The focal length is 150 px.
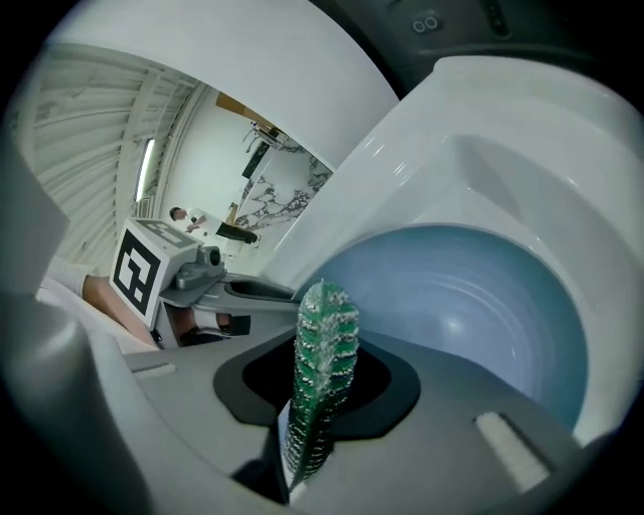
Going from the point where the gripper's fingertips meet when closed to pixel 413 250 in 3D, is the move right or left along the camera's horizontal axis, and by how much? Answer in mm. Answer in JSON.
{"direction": "right", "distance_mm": 73}

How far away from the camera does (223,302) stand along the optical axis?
0.108m

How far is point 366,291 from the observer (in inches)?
4.97

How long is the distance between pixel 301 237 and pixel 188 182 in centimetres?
396.1

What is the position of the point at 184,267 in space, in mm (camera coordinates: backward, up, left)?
(-113, -14, 128)

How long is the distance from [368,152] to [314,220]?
90 mm

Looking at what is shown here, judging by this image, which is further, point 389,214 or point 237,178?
point 237,178

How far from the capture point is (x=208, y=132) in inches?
79.53

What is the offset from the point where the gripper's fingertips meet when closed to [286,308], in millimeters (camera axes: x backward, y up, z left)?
(-22, 3, 25)

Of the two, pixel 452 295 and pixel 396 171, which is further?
pixel 396 171

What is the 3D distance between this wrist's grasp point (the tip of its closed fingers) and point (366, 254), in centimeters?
6.7

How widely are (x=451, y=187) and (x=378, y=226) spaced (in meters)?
0.086

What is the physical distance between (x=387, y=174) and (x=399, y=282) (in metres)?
0.094

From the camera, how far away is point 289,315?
4.95 inches

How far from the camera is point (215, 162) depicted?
2434 millimetres

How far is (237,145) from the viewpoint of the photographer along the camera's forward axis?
2.371 meters

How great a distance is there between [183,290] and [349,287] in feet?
0.467

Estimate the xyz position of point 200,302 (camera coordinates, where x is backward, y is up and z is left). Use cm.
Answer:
(-9.9, -4.0, 9.7)

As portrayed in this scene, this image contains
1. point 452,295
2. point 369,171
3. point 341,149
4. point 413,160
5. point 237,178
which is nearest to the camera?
point 452,295

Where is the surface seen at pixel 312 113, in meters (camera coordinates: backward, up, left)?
(-0.240, 0.277, 0.019)

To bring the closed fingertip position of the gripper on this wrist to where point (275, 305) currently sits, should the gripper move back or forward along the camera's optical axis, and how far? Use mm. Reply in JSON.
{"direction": "forward", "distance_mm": 21}

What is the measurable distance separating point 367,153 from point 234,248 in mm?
3934

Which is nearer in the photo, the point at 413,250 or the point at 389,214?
the point at 413,250

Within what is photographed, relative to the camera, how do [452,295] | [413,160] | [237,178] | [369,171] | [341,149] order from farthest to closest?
[237,178]
[341,149]
[369,171]
[413,160]
[452,295]

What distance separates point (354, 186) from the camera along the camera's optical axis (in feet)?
0.454

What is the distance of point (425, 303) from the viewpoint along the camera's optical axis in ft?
0.329

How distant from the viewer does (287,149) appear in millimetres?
505
